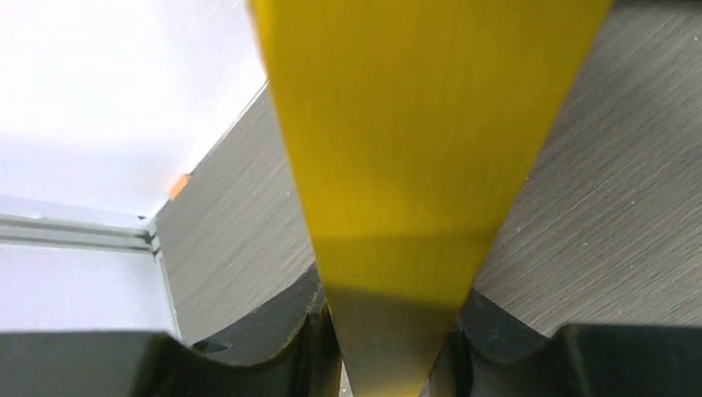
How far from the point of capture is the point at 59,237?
2.410 ft

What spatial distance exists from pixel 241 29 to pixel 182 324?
0.408 metres

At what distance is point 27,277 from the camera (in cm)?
68.6

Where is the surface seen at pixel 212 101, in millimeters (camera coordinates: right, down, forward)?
(-188, -133, 669)

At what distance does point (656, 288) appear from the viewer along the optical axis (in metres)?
0.305

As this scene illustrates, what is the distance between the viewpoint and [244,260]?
615mm

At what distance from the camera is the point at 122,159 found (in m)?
0.702

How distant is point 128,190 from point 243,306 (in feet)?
0.968

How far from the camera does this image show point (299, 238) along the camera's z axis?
0.552m

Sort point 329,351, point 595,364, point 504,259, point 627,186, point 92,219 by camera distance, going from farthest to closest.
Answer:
point 92,219 → point 504,259 → point 627,186 → point 329,351 → point 595,364

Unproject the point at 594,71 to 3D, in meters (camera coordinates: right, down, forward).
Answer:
(0.188, -0.099, 0.354)

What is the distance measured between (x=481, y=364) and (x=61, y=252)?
0.816 meters

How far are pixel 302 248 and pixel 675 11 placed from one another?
0.410 m

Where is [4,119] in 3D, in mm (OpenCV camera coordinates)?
(-401, -92, 588)

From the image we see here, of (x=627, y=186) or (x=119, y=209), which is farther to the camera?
(x=119, y=209)

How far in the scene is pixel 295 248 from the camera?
0.552 metres

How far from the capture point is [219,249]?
2.144ft

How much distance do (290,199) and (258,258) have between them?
86 mm

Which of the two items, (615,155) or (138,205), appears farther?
(138,205)

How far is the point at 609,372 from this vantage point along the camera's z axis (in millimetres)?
31

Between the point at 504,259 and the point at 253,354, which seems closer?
the point at 253,354

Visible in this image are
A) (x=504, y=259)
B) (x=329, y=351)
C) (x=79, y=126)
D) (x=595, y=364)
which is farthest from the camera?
(x=79, y=126)

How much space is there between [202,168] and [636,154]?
1.885 feet
